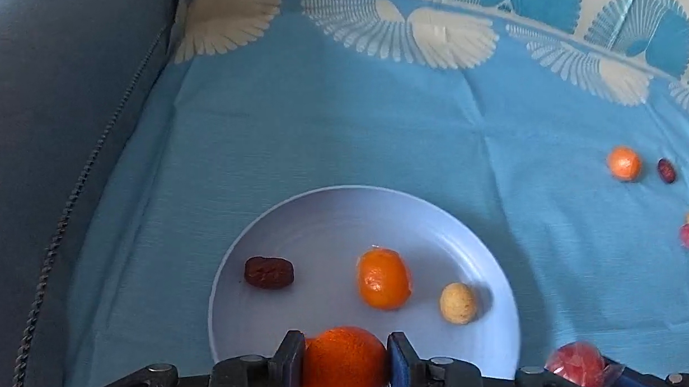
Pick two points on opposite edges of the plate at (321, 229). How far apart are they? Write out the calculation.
Physical size: about 19.6 cm
Edges: (218, 270), (509, 286)
Size in pixels = sqrt((509 - 218)^2 + (286 - 270)^2) = 291 px
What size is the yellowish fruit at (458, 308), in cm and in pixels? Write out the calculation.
Physical size: about 2.8 cm
Edges: (458, 282), (458, 324)
Size in pixels = 324 - 282 = 42 px
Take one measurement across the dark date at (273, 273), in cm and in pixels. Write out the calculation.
Physical size: about 3.2 cm
Edges: (244, 271), (293, 275)
Size in pixels = sqrt((293 - 244)^2 + (275 - 271)^2) = 49 px
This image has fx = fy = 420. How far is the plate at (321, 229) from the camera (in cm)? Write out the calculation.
Depth = focal length * physical size / size in pixels = 420 * 19.6 / 291 = 28.3 cm
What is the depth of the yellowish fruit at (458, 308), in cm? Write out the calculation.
Depth = focal length * physical size / size in pixels = 420 * 2.8 / 42 = 28.0 cm
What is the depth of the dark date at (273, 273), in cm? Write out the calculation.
Depth = focal length * physical size / size in pixels = 420 * 3.2 / 49 = 27.4 cm
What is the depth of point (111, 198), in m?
0.301
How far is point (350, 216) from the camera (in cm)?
30.5
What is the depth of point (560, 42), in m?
0.537
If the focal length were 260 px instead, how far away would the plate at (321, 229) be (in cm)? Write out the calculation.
Depth = focal length * physical size / size in pixels = 260 * 19.6 / 291 = 17.5 cm
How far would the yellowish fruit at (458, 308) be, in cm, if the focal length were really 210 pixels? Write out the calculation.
Depth = focal length * physical size / size in pixels = 210 * 2.8 / 42 = 14.0 cm
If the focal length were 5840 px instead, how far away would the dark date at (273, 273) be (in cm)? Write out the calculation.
Depth = focal length * physical size / size in pixels = 5840 * 3.2 / 49 = 381.4 cm
